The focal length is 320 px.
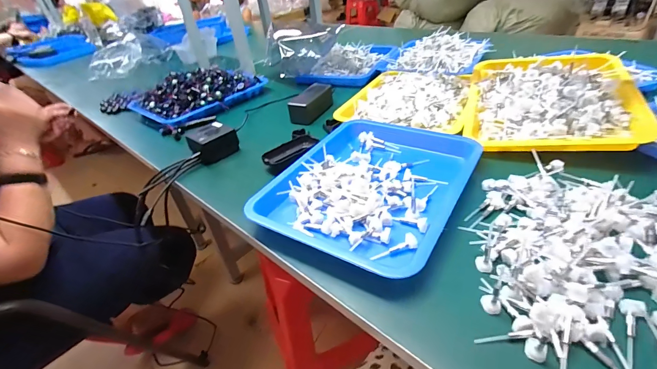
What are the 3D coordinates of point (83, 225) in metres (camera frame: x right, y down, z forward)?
(-0.738, 0.123, 0.973)

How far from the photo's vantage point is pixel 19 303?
646 millimetres

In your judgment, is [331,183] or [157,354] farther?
[157,354]

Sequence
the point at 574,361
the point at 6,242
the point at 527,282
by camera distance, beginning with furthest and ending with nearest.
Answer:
the point at 6,242 > the point at 527,282 > the point at 574,361

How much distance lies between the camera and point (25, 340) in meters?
0.70

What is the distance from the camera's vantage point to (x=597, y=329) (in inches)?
11.66

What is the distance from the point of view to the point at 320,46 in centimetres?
96.4

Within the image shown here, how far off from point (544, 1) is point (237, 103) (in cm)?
198.2

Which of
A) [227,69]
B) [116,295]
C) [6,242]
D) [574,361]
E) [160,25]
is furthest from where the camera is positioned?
[160,25]

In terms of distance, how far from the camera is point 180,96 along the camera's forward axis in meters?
0.83

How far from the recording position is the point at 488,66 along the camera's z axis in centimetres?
73.2

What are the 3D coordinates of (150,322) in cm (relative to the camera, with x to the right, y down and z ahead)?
(-59.8, 46.3, 108.6)

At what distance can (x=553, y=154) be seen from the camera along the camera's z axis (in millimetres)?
510

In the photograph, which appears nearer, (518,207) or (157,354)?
(518,207)

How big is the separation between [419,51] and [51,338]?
1.18m

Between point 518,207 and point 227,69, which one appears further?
point 227,69

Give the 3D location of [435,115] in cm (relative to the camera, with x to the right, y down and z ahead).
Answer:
(21.3, -13.7, 64.5)

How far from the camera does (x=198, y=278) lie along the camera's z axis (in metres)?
1.48

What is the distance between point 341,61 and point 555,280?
2.683 feet

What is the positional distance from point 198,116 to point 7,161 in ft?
1.28

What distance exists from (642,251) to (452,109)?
0.41 metres

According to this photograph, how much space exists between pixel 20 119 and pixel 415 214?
0.73 metres

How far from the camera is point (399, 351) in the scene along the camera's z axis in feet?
1.01
